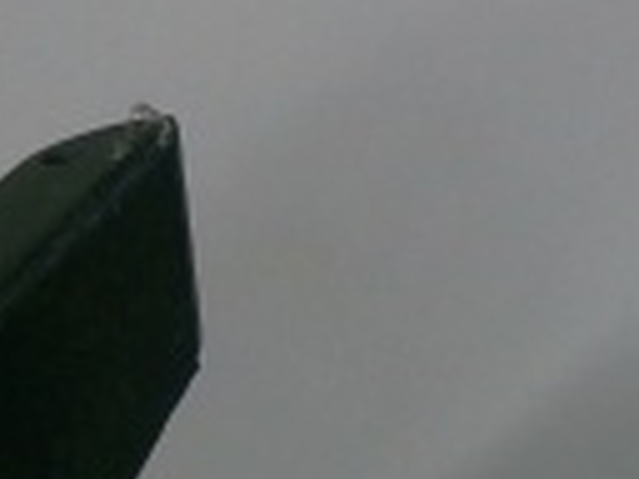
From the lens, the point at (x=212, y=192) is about 7 inches away.
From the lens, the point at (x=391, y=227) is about 7 inches away.
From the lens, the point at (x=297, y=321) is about 6 inches away.
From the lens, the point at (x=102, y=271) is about 3 inches away.
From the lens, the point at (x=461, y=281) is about 6 inches away.
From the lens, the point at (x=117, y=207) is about 3 inches away.
